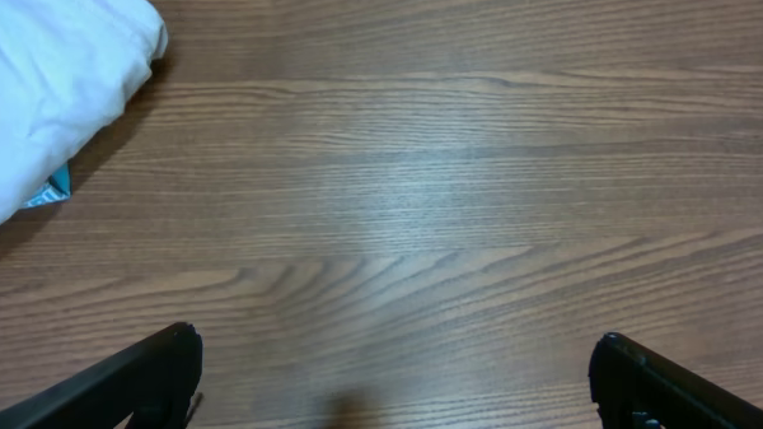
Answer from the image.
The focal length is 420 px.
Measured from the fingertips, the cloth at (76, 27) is 31.0cm away.
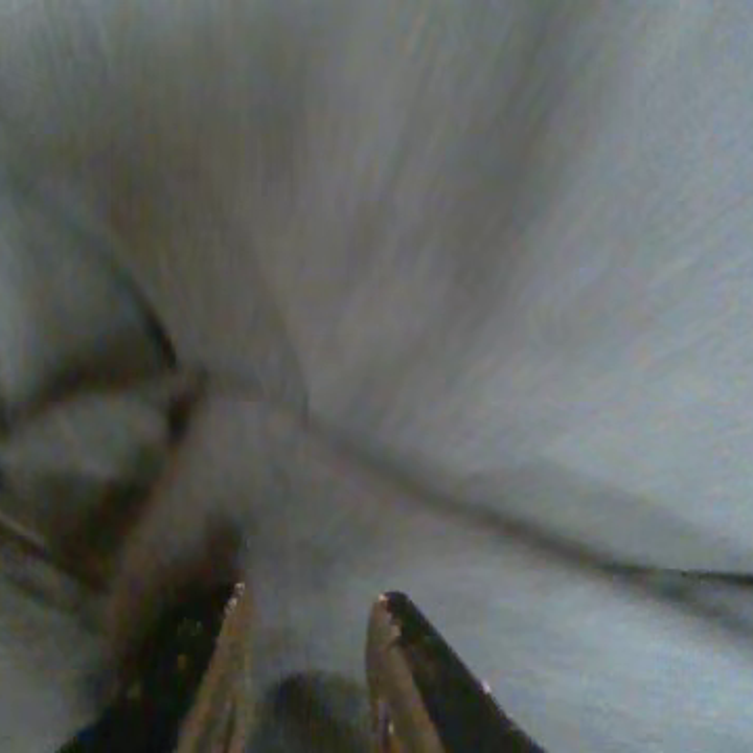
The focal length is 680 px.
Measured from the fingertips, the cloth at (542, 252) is 7.8cm away.
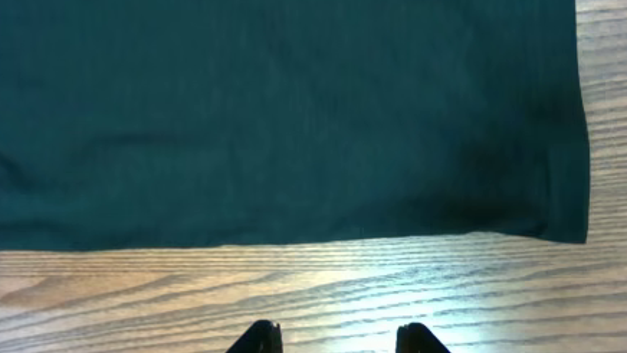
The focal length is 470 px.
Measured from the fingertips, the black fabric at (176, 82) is 22.5cm away.
